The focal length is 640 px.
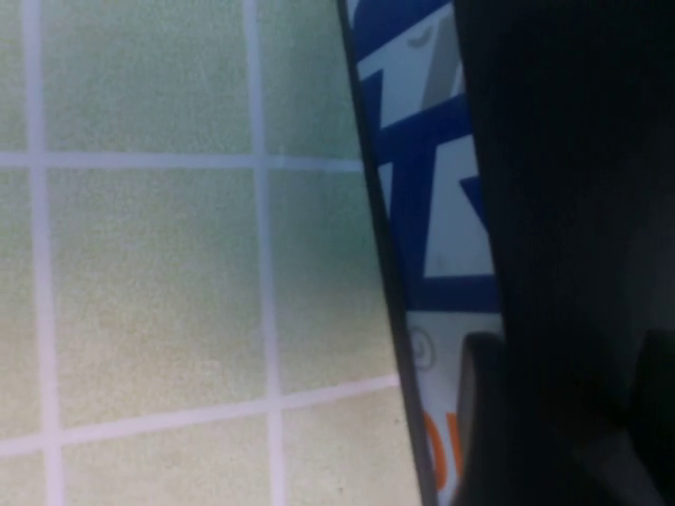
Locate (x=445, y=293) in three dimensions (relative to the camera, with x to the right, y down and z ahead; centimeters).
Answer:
(2.2, 0.5, 12.9)

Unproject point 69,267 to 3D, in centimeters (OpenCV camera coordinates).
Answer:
(-4.7, 0.0, 11.3)

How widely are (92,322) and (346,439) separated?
0.06m

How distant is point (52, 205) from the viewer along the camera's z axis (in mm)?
112

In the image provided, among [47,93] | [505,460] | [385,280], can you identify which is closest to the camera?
[505,460]

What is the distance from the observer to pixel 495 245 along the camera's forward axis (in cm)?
12.2

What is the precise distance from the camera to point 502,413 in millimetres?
86

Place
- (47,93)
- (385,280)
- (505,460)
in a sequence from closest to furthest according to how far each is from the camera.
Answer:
(505,460), (47,93), (385,280)

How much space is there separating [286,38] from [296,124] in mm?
18

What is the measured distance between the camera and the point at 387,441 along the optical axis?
0.14 meters

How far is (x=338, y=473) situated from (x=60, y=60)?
96mm

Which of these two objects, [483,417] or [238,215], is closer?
[483,417]

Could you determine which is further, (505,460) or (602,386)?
(602,386)

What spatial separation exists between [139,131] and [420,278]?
2.46 inches

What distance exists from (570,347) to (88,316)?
0.296 feet

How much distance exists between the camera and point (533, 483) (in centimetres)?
7.0

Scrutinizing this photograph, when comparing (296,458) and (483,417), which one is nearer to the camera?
(483,417)

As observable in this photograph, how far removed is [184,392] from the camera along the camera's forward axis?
12.1cm

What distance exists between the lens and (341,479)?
5.29 inches

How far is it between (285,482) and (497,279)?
2.28 inches

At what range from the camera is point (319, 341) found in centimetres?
13.4

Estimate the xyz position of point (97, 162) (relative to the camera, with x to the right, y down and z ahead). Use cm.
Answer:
(-4.3, -1.9, 11.6)

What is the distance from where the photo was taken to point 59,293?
112 millimetres
